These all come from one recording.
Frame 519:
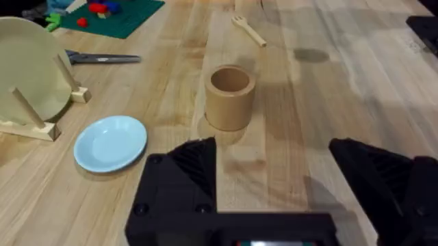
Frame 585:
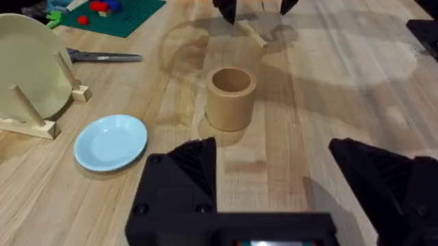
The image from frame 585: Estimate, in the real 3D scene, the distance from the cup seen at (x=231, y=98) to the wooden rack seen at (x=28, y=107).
21.6 centimetres.

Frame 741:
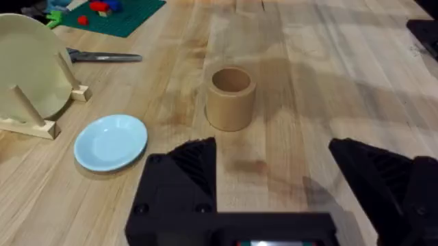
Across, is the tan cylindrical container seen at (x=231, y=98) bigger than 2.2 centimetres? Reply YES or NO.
YES.

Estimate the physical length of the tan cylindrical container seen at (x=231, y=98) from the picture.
7.8 centimetres.

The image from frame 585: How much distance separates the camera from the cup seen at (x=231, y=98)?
26.4 centimetres.

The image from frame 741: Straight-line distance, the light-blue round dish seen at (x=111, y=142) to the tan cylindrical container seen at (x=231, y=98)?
14.6 centimetres.

